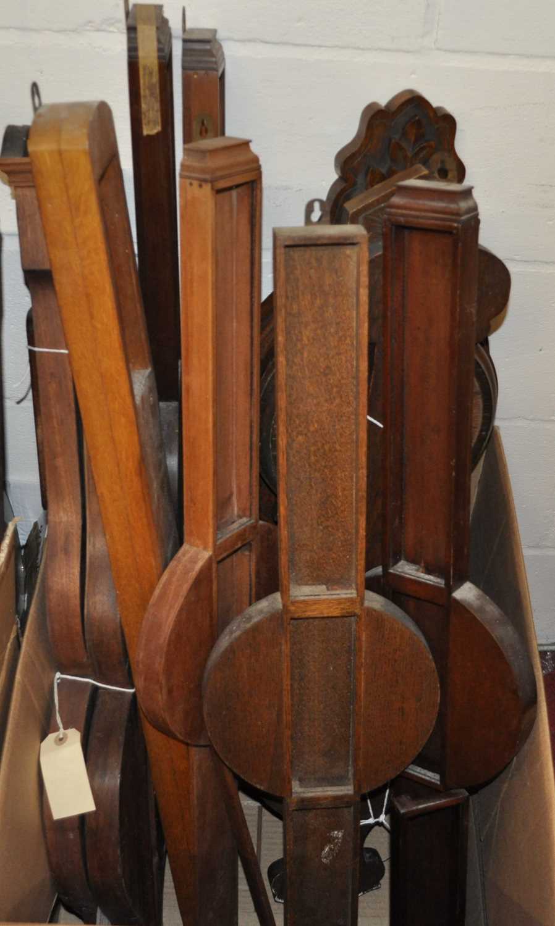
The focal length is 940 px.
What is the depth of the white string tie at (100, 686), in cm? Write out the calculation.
Edges: (53, 692), (134, 692)
Actual span ≈ 9.0 cm
Span in the image = 134 - 53 = 81 px
Depth = focal length * actual span / span in the image = 940 * 9.0 / 81 = 104.4 cm
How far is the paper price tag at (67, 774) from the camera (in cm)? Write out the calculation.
Edges: (55, 732), (74, 817)
Actual span ≈ 8.9 cm
Span in the image = sqrt((74 - 55)^2 + (817 - 732)^2) = 87 px
Depth = focal length * actual span / span in the image = 940 * 8.9 / 87 = 96.2 cm
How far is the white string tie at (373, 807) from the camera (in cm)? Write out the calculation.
Edges: (387, 786), (386, 831)
Actual span ≈ 5.6 cm
Span in the image = sqrt((387 - 386)^2 + (831 - 786)^2) = 45 px
Depth = focal length * actual span / span in the image = 940 * 5.6 / 45 = 117.0 cm
